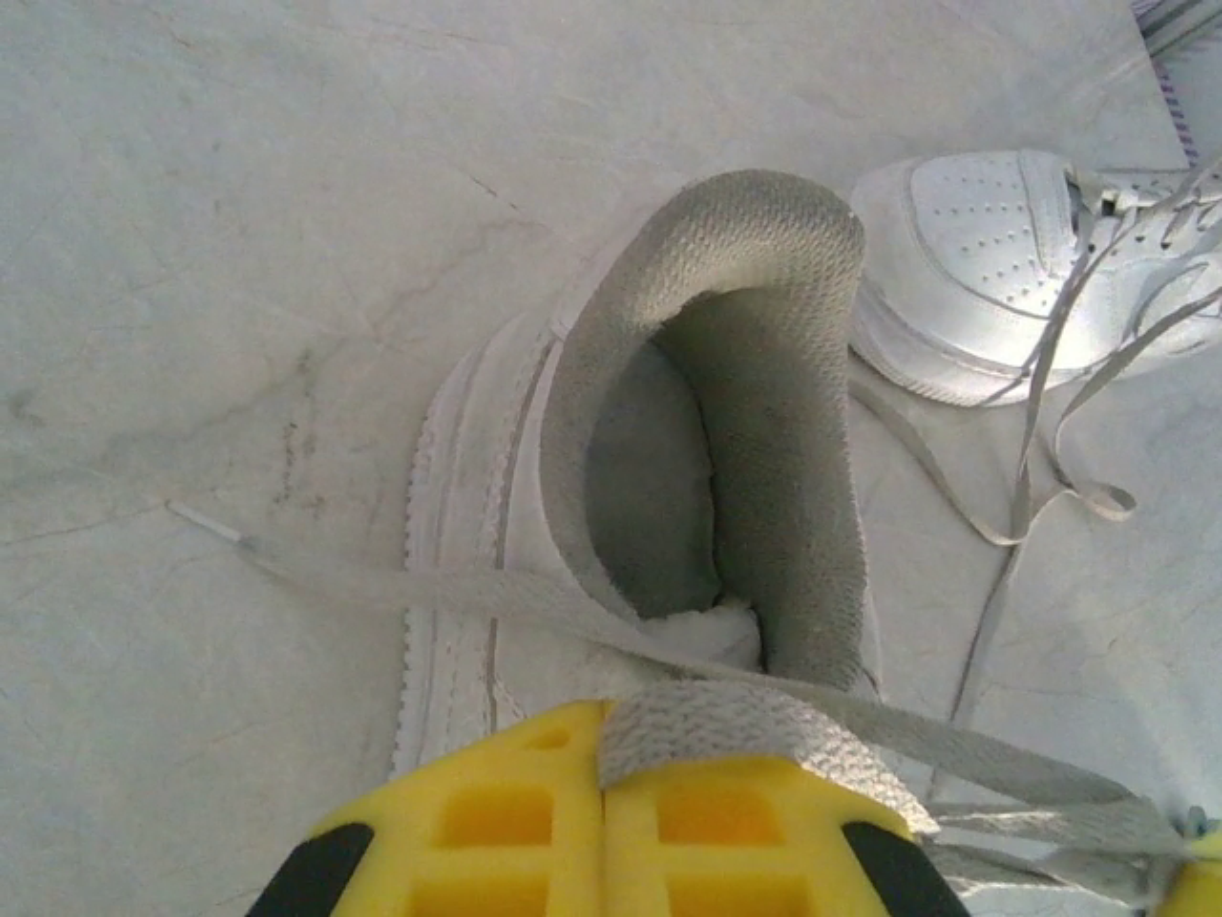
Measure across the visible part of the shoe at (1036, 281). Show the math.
Real span ≈ 8.6 cm
Edge pixels: (1036, 151), (1036, 363)
Span in pixels = 363 - 151 = 212 px
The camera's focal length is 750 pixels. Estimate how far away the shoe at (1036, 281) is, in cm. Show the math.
Depth = focal length × real span / span in pixels = 750 × 8.6 / 212 = 30.4 cm
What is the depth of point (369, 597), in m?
0.194
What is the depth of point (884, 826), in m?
0.064
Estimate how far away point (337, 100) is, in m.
0.227
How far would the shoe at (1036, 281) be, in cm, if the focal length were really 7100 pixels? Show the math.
Depth = focal length × real span / span in pixels = 7100 × 8.6 / 212 = 288.0 cm
